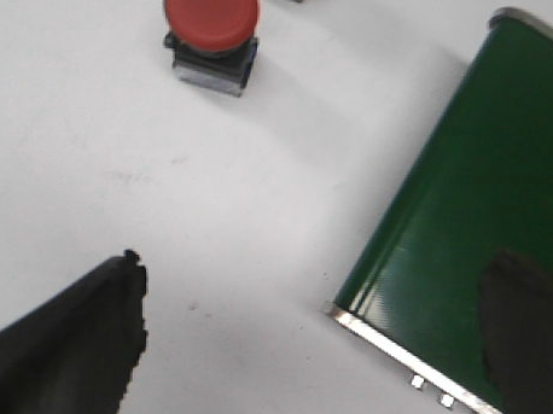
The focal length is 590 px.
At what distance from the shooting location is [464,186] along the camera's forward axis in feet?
0.786

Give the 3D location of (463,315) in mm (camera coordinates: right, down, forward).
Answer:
(73, 43, 233)

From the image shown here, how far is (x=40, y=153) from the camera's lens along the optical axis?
0.297 m

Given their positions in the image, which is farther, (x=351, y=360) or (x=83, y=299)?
(x=351, y=360)

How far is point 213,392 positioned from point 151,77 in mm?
158

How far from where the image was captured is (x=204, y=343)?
0.961 feet

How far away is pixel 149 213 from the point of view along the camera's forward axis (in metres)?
0.298

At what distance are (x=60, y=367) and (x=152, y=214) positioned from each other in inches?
8.38

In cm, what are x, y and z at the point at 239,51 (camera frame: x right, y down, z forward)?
(-1.7, -7.2, 27.0)

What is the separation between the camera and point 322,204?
11.99 inches

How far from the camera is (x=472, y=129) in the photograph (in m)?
0.244

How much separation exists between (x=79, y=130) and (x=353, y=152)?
0.138m

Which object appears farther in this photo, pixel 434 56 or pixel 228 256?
pixel 434 56

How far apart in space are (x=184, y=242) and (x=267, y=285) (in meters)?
0.046

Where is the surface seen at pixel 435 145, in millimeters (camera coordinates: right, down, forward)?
(67, -26, 246)

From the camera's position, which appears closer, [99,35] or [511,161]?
[511,161]

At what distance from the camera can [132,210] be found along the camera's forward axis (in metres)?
0.297

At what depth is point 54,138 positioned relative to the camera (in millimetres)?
298

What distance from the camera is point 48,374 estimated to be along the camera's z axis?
8.4cm

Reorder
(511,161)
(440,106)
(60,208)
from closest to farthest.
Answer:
(511,161)
(60,208)
(440,106)

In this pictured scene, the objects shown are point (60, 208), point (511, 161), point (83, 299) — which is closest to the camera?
point (83, 299)

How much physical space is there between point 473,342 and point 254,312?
10.8cm

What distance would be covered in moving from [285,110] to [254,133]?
0.068ft
